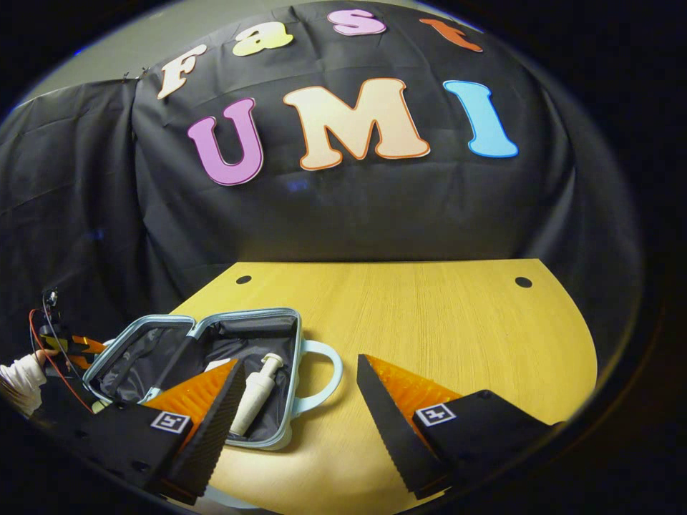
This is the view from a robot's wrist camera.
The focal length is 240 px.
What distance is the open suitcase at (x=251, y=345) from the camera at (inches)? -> 16.5 inches
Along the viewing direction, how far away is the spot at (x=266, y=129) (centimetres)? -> 59.3 centimetres
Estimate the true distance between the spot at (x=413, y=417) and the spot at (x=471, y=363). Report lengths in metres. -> 0.373 metres
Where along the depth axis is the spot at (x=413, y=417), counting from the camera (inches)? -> 2.8 inches
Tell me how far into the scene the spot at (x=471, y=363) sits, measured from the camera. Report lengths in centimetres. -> 34.1 centimetres
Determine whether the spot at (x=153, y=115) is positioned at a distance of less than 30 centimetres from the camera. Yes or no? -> no
